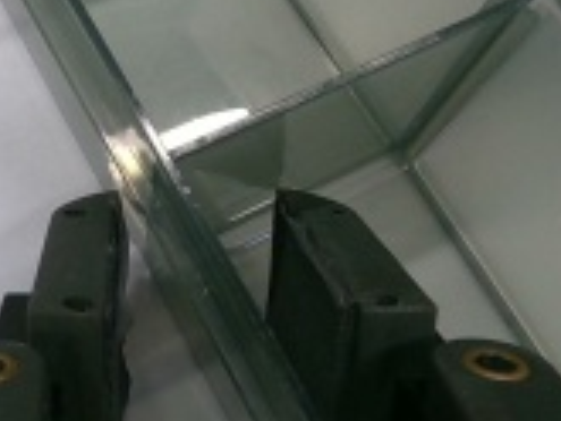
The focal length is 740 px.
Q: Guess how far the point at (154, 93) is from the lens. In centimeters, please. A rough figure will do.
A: Around 12 centimeters.
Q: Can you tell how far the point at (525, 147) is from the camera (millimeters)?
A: Looks like 103 millimeters.
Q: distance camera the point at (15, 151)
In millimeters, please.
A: The depth is 113 millimeters.
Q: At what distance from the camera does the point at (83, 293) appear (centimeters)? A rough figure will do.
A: About 7 centimeters.
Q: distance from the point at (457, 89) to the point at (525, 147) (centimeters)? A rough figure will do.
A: Roughly 1 centimeter.
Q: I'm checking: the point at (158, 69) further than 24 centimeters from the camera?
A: No.
